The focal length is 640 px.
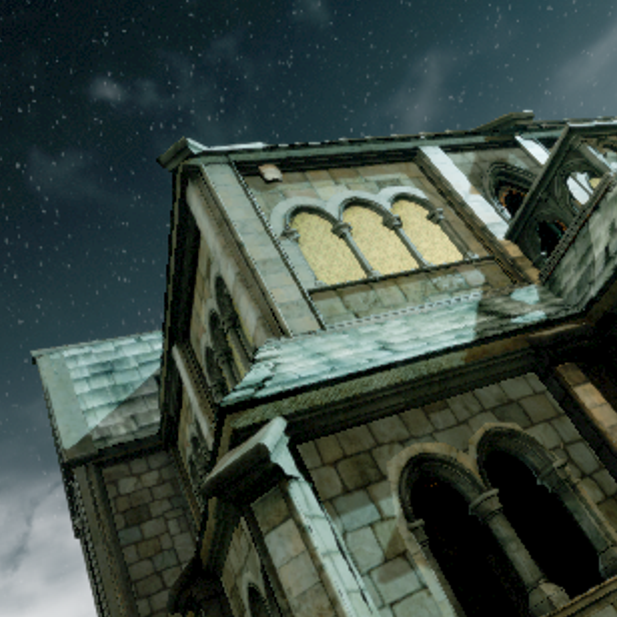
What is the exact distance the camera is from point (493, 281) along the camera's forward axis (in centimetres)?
1037

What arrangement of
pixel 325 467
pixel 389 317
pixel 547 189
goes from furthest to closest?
pixel 547 189 → pixel 389 317 → pixel 325 467

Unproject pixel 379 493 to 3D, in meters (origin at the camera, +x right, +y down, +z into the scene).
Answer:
(0.69, 1.77, 6.16)

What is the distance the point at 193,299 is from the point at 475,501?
7.63 meters

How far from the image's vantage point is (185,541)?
51.0ft

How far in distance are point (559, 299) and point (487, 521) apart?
3959 millimetres

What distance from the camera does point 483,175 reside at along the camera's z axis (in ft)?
40.1

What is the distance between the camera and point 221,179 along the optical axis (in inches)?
411

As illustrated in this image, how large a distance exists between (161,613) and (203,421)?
499 cm

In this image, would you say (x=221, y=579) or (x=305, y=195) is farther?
(x=305, y=195)

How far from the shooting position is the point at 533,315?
26.9 feet

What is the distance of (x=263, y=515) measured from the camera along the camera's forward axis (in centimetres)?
567

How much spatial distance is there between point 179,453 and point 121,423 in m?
2.23

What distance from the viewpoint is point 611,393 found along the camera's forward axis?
305 inches

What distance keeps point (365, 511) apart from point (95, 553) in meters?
11.2

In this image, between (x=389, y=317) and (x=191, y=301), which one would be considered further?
(x=191, y=301)

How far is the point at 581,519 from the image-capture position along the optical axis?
6564 mm

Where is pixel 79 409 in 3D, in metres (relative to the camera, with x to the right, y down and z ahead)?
(-6.27, 2.76, 18.07)

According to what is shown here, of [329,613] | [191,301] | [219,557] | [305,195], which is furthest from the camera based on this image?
[191,301]

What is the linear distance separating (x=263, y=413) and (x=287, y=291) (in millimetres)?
3163

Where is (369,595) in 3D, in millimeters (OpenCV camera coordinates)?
(530, 2443, 5478)

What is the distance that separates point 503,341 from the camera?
7.45 meters

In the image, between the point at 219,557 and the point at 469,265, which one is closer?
the point at 219,557
